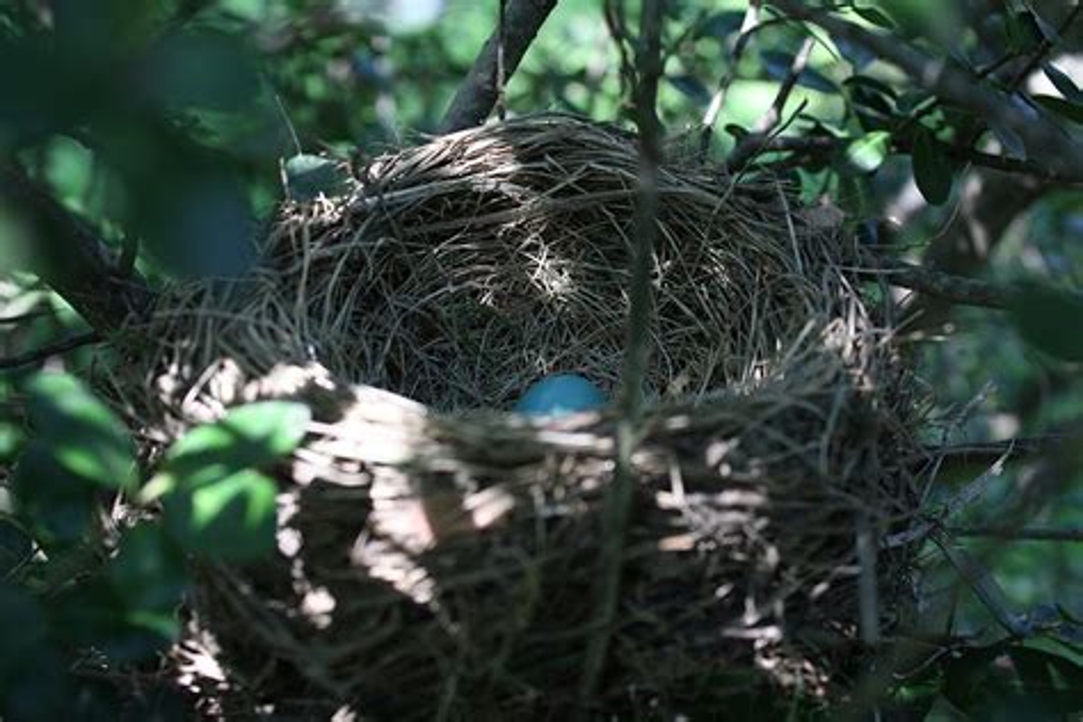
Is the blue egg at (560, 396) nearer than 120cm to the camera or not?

Yes

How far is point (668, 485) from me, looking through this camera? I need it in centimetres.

39.1

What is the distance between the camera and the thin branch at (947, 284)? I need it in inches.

19.1

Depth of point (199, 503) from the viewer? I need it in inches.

14.6

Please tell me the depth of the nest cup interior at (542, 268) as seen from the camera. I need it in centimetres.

51.3

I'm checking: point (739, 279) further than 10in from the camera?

Yes

